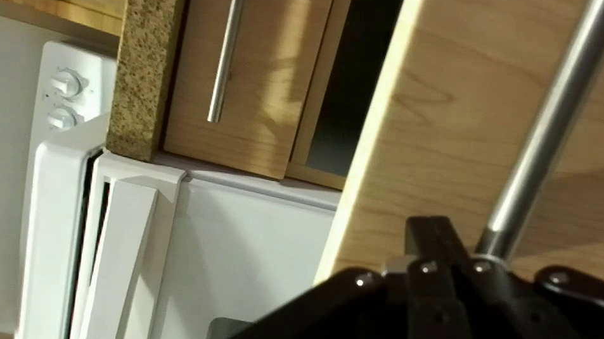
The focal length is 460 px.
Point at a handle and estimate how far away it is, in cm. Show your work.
Location: (547, 129)
Endpoints: (542, 103), (573, 117)
Size in pixels = sqrt((573 - 542)^2 + (117 - 103)^2) = 34 px
True size ≈ 1.0 cm
Distance from the camera = focal length * true size / size in pixels = 460 * 1.0 / 34 = 13.5 cm
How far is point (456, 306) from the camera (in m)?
0.102
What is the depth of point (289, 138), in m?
0.470
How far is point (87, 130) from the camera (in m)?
0.458
